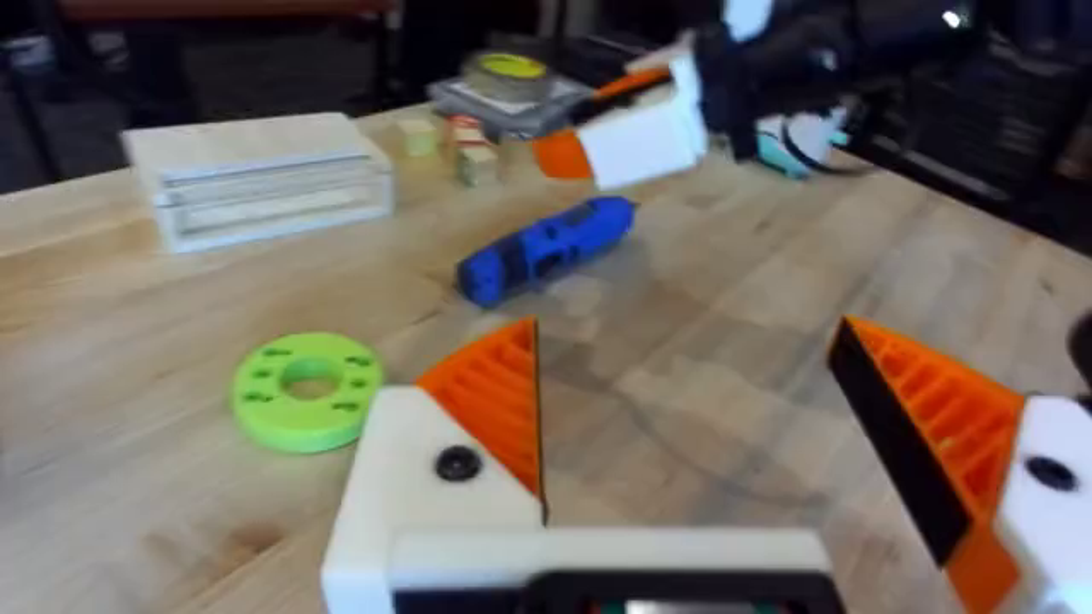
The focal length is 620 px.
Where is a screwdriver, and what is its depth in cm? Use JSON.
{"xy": [546, 248], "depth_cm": 51.2}
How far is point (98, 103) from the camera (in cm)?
241.9
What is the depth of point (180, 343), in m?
0.411
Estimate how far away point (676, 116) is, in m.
0.299
